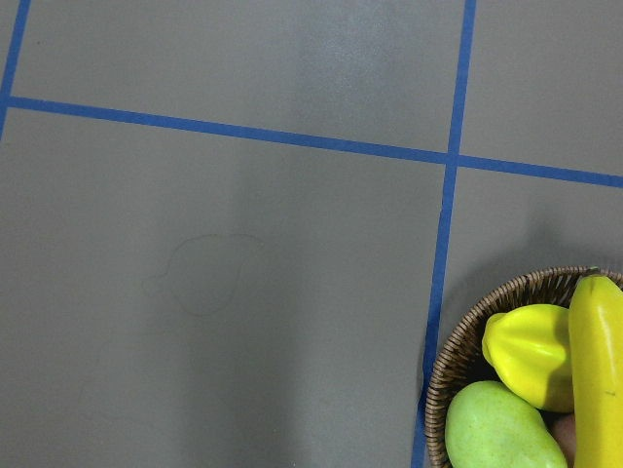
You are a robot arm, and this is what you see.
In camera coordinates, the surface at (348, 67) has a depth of 0.399 metres.
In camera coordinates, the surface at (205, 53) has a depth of 0.401 metres.
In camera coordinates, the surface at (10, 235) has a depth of 0.390 metres.
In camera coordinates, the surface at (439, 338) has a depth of 0.377 metres.
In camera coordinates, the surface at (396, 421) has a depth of 0.371 metres.
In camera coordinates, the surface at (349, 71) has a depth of 0.398 metres.
